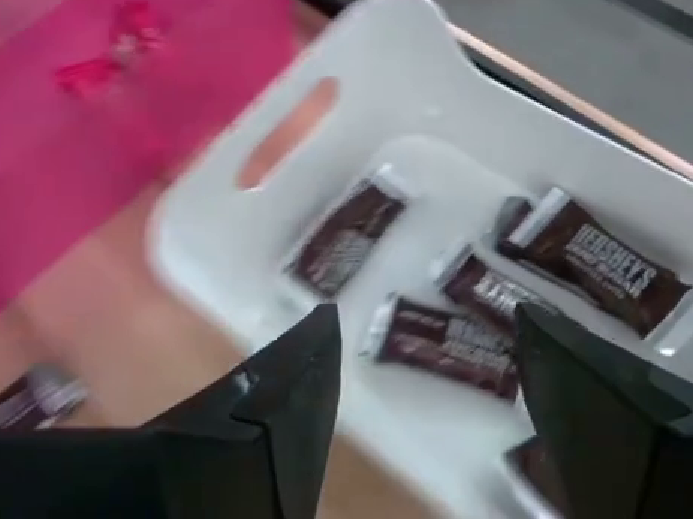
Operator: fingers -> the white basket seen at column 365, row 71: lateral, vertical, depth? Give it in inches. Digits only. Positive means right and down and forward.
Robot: [-0.9, -2.1, 4.6]
